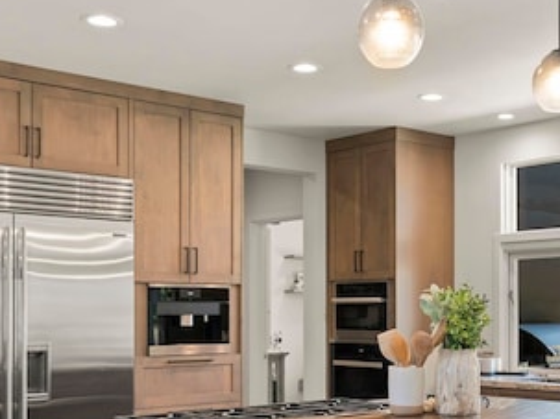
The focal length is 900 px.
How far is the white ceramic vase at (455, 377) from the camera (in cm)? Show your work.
Endpoints: (458, 349), (458, 416)
Real size ≈ 22.9 cm
Size in pixels = 416 - 349 = 67 px
Distance = focal length × real size / size in pixels = 900 × 22.9 / 67 = 307.6 cm
